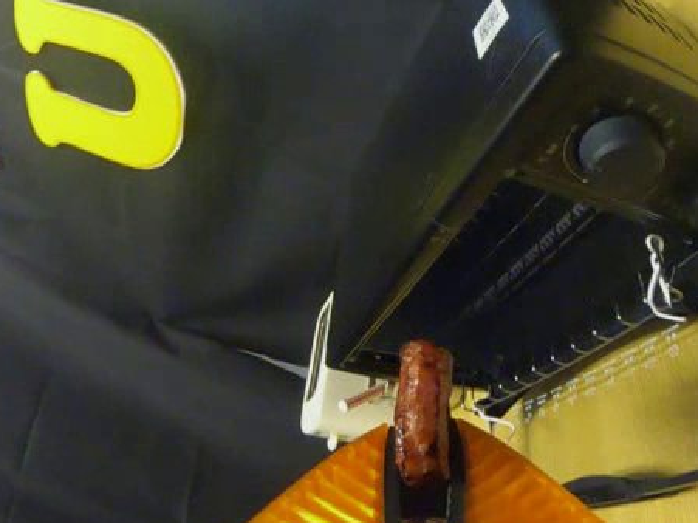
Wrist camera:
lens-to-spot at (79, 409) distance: 1205 millimeters
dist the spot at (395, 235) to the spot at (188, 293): 740 millimeters
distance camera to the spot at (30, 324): 1115 millimeters
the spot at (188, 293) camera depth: 944 millimeters
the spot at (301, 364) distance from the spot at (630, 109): 922 millimeters
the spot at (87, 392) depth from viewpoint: 1250 millimeters
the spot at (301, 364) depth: 1006 millimeters
